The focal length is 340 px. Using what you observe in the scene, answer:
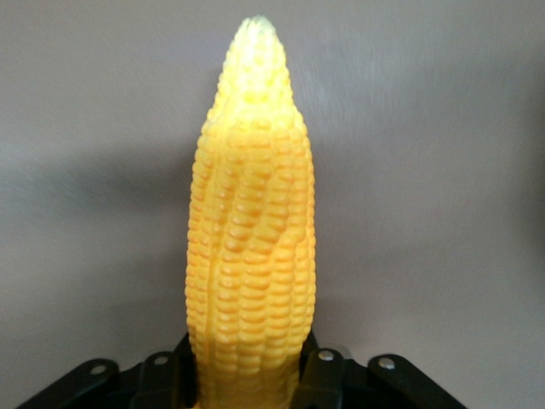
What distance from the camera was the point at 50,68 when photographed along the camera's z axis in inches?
5.51

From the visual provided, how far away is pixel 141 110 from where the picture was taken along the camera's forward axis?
145 mm

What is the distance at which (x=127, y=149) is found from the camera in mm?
148

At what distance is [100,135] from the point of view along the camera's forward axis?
147 mm

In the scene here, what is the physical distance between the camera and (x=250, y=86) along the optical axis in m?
0.110

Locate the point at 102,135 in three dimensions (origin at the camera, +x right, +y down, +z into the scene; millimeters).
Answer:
(-74, -30, 147)

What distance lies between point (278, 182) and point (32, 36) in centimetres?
12.0

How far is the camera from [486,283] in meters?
0.172

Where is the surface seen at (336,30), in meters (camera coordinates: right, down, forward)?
(0.027, -0.075, 0.143)

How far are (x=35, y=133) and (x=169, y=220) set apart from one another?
0.222ft

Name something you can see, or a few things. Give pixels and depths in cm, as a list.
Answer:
- corn (251, 220): 11.0 cm

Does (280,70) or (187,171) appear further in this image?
(187,171)

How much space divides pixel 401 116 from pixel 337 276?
0.081m

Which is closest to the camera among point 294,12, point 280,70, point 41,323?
point 280,70

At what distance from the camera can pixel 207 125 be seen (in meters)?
0.115

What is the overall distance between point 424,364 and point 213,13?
0.201m

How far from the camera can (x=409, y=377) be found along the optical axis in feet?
0.332

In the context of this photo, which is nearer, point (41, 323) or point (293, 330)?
point (293, 330)
